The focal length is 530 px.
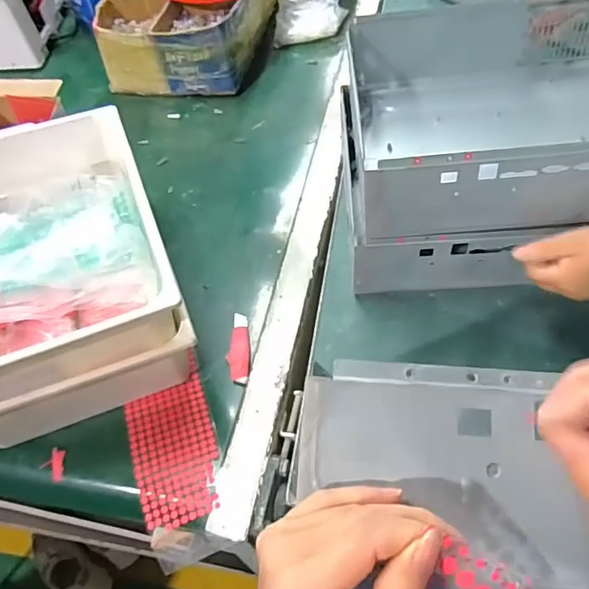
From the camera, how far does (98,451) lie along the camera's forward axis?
629 mm

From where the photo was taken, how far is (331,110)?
0.891 meters

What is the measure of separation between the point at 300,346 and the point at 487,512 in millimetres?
425

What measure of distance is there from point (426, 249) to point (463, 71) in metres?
0.320

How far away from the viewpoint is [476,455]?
0.258m

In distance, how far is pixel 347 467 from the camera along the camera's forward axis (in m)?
0.266

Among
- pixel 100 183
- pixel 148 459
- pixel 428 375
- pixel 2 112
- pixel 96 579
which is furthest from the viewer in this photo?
pixel 96 579

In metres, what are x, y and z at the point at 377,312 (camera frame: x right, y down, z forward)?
(0.110, 0.024, 0.683)

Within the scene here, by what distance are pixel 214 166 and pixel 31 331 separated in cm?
40.4

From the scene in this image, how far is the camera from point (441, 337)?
64.8 cm

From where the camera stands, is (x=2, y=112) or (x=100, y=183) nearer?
(x=100, y=183)

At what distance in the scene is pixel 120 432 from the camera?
64.5cm

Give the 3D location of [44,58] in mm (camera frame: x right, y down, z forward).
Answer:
(-474, -450, 1044)

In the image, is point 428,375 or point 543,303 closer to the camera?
point 428,375

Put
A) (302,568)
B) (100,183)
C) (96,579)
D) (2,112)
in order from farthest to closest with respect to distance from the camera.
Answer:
(96,579) > (2,112) > (100,183) > (302,568)

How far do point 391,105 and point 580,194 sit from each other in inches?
12.82

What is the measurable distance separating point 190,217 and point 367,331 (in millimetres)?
337

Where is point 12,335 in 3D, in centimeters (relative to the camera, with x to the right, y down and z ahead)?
(-31.2, 4.6, 60.3)

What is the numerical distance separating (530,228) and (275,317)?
12.91 inches

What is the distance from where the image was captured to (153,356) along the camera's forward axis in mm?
574

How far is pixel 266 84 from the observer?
3.237ft

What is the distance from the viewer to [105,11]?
981mm

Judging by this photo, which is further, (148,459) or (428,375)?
(148,459)
